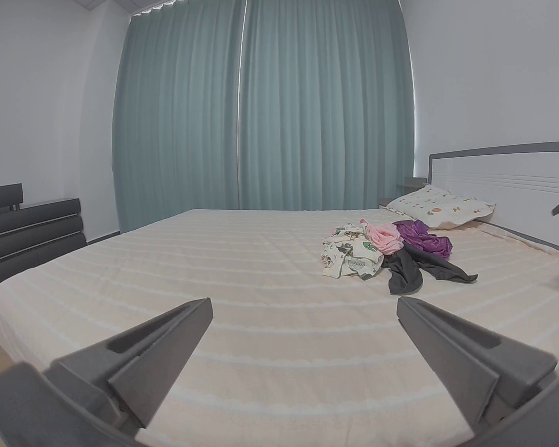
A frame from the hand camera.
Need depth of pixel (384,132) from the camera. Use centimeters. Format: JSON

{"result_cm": 162.7}

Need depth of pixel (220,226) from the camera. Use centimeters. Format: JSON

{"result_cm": 111.3}

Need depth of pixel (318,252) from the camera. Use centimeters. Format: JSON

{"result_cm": 70.2}

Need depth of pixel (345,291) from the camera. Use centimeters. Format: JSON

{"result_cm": 46.5}

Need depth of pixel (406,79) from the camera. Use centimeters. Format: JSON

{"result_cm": 141.7}

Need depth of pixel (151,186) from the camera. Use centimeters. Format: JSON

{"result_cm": 205.2}

